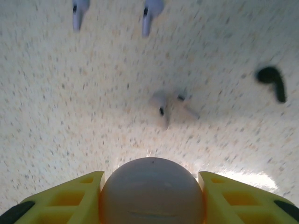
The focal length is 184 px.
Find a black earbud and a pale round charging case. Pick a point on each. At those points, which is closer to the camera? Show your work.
Black earbud: pixel (273, 79), depth ≈ 14.4 cm
Pale round charging case: pixel (152, 200), depth ≈ 7.6 cm
Compare the depths: 7.6 < 14.4
Closer to the camera: pale round charging case
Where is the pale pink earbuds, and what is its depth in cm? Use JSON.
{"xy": [161, 105], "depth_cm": 17.2}
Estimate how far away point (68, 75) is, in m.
0.191
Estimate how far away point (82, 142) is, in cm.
19.7
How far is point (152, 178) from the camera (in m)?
0.078
